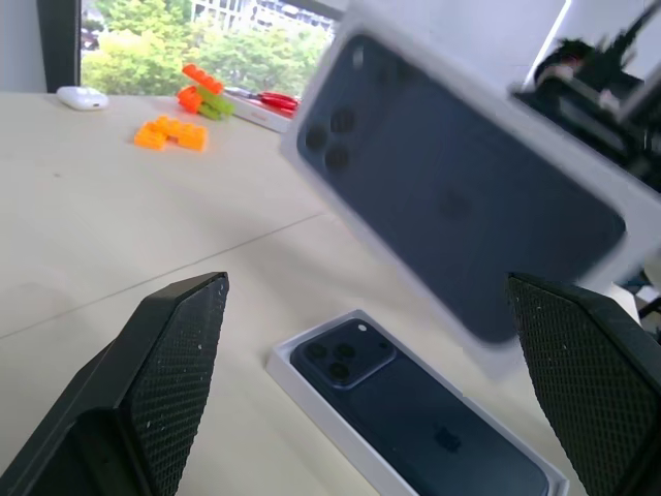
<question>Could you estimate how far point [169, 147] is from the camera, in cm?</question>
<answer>49.4</answer>
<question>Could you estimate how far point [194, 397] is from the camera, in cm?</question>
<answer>7.9</answer>
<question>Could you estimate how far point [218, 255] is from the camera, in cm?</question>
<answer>34.2</answer>
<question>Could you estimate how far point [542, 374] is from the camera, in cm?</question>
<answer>8.5</answer>
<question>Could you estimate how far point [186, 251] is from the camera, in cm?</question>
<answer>33.3</answer>
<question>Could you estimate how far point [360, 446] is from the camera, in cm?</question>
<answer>22.0</answer>
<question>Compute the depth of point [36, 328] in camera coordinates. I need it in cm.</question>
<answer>23.2</answer>
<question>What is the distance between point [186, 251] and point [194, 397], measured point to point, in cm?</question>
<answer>27.0</answer>
